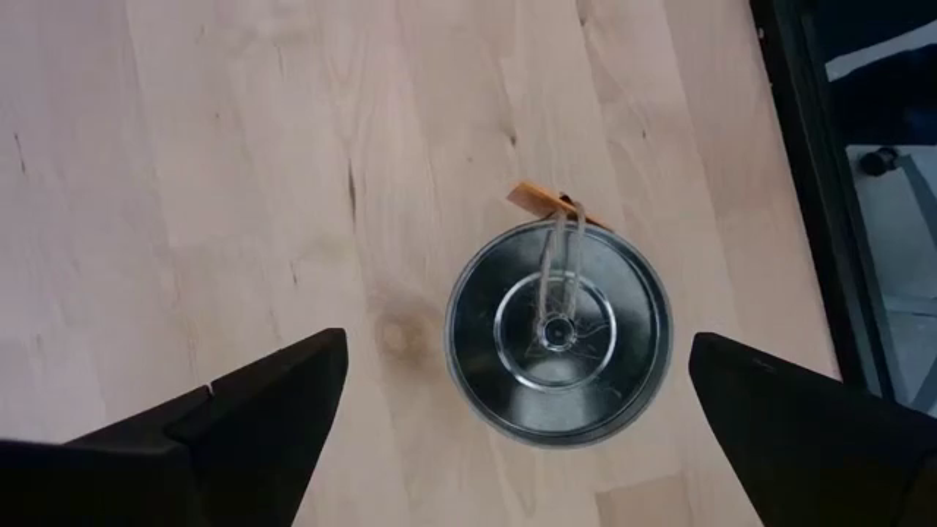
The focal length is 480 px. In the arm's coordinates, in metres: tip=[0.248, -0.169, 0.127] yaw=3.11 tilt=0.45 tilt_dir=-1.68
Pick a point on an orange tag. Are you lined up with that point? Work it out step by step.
Orange tag: pixel (535, 198)
Where the gripper would land: (497, 340)
Offset right in the picture ≈ 0.013 m
Offset up in the picture ≈ 0.049 m
Picture right, in the arm's axes = (cos(yaw), sin(yaw)) = (cos(3.11), sin(3.11)) = (-1.000, 0.032)
Picture up, in the arm's axes = (-sin(yaw), cos(yaw)) = (-0.032, -1.000)
Move = offset right × picture right + offset up × picture up = 0.013 × (-1.000, 0.032) + 0.049 × (-0.032, -1.000) = (-0.015, -0.049) m
Goal = tip + move = (0.248, -0.169) + (-0.015, -0.049) = (0.233, -0.218) m
Length of the move = √((-0.015)² + (-0.049)²) = 0.051 m
Lined up (within 0.02 m)? 0.051 ≥ 0.02, so no
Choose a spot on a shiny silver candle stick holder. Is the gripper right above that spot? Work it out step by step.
Shiny silver candle stick holder: pixel (557, 330)
Where the gripper would land: (497, 340)
Offset right in the picture ≈ 0.019 m
Offset up in the picture ≈ 0.003 m
Picture right, in the arm's axes = (cos(yaw), sin(yaw)) = (cos(3.11), sin(3.11)) = (-1.000, 0.032)
Picture up, in the arm's axes = (-sin(yaw), cos(yaw)) = (-0.032, -1.000)
Move = offset right × picture right + offset up × picture up = 0.019 × (-1.000, 0.032) + 0.003 × (-0.032, -1.000) = (-0.019, -0.002) m
Goal = tip + move = (0.248, -0.169) + (-0.019, -0.002) = (0.229, -0.171) m
Length of the move = √((-0.019)² + (-0.002)²) = 0.019 m
Lined up (within 0.02 m)? 0.019 < 0.02, so yes
